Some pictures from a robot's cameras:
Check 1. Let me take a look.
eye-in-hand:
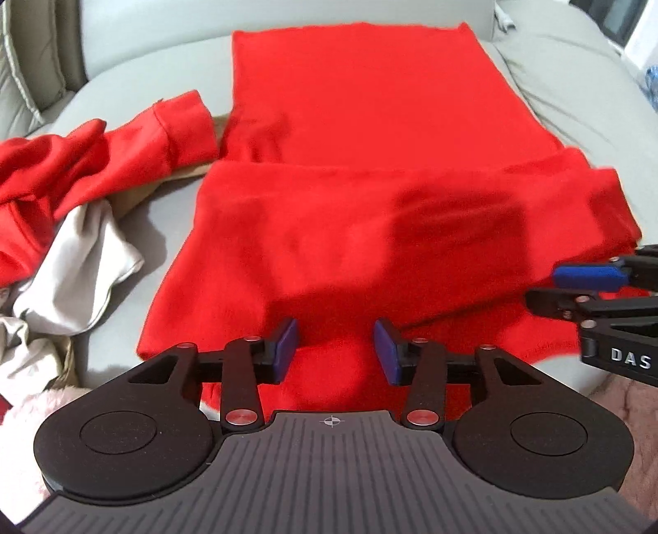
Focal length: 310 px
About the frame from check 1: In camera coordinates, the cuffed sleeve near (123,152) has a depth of 0.184 m.
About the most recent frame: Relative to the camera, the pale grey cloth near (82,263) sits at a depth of 0.147 m.
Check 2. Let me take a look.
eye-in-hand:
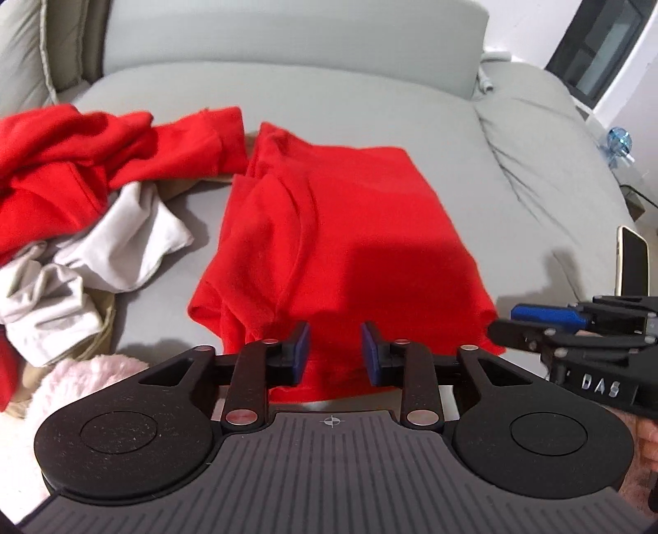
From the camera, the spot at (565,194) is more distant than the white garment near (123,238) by 0.221 m.
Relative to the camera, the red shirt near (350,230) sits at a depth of 0.257 m.
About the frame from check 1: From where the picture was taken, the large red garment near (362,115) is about 0.263 m away.
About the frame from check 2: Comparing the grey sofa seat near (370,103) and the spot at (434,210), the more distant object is the grey sofa seat near (370,103).
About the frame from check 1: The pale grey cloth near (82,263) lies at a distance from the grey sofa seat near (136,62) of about 0.472 m.
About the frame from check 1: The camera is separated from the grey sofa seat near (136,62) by 0.379 m.
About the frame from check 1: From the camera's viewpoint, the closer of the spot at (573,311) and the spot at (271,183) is the spot at (573,311).
